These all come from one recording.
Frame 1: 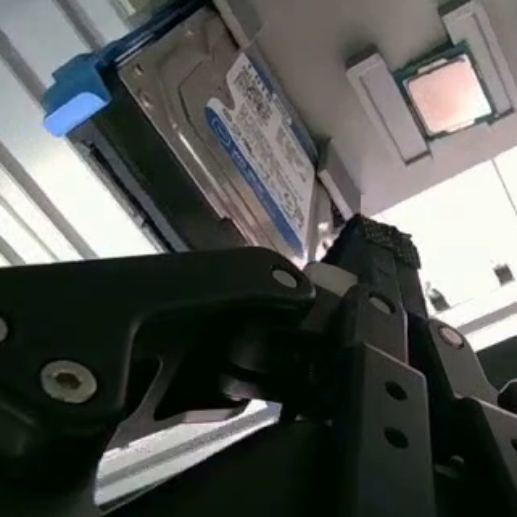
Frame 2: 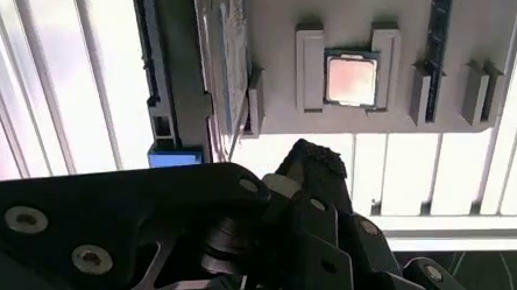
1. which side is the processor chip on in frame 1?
Right.
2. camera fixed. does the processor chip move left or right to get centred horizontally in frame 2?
Left.
